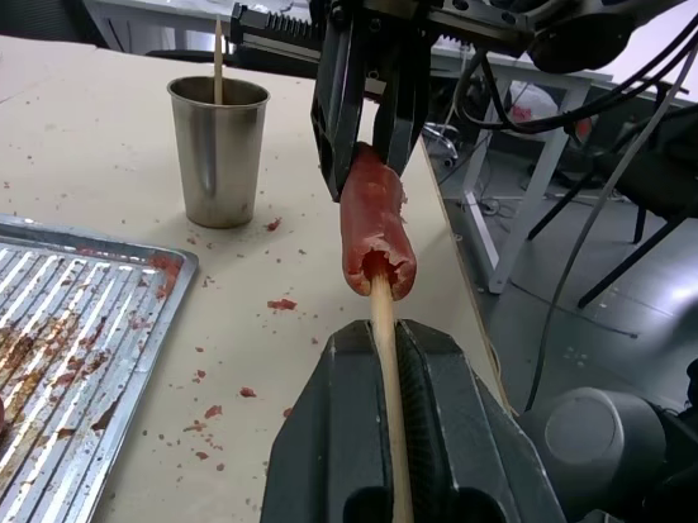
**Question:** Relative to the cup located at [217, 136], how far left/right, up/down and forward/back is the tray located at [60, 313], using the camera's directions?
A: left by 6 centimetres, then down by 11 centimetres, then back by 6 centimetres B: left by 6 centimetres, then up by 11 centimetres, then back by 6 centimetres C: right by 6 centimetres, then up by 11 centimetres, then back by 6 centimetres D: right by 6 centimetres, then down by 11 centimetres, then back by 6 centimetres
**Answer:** A

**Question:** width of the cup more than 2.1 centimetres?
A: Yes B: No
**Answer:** A

